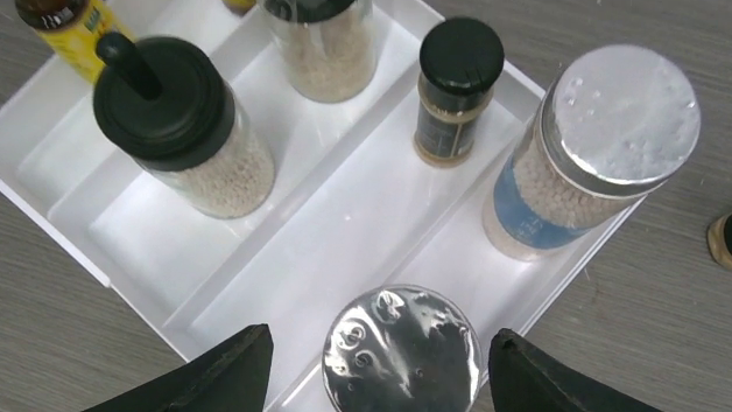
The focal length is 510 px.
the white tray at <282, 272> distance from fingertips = 19.9 centimetres.
